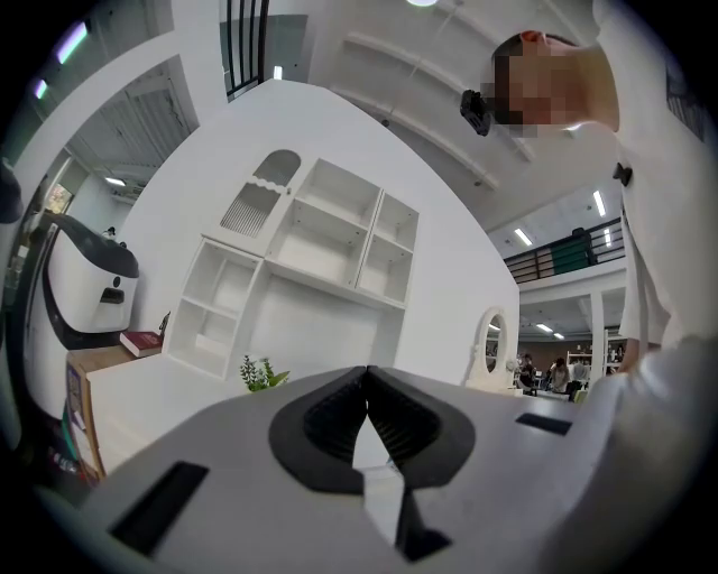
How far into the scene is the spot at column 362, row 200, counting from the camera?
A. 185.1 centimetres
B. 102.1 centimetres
B

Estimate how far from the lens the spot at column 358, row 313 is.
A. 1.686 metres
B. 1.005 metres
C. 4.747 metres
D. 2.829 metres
B

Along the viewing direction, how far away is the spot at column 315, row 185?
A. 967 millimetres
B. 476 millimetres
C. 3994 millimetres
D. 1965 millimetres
A

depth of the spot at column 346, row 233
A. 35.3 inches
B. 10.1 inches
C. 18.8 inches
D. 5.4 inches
A

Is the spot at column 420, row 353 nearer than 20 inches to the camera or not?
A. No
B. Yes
A

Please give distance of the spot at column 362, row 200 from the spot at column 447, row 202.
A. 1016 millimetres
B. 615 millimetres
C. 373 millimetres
A

